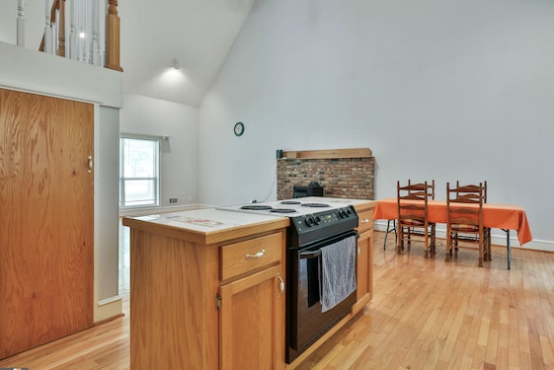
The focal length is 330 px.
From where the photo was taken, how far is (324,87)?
6900 mm

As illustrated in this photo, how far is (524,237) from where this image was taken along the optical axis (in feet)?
12.2

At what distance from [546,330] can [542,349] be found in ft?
1.18

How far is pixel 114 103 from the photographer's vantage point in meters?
2.51

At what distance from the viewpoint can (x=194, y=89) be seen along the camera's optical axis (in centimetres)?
891

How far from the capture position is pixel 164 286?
147cm

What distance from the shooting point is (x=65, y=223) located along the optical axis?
2257 mm

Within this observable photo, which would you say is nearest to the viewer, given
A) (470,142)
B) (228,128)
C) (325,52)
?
(470,142)

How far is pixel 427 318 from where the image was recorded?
2.55 meters

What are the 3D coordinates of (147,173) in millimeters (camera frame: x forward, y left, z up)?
(8504, 3350, 310)

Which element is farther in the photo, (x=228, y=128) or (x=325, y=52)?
(x=228, y=128)

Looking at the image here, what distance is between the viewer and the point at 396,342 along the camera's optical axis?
2.19 meters

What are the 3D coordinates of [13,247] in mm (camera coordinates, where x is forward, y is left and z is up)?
(2035, 1617, -381)

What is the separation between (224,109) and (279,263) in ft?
25.4

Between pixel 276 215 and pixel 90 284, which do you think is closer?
pixel 276 215

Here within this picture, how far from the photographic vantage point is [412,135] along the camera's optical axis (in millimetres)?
5750

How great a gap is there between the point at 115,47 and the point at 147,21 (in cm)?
503

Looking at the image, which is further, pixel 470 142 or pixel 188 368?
pixel 470 142

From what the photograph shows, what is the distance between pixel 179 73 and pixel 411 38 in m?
5.53

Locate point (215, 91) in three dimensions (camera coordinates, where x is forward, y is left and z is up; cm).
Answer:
(904, 170, 261)

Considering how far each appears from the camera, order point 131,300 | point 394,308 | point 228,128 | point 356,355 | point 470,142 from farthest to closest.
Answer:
point 228,128
point 470,142
point 394,308
point 356,355
point 131,300

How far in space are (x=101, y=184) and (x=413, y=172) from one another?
4.97 meters

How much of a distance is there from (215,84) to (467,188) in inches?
277
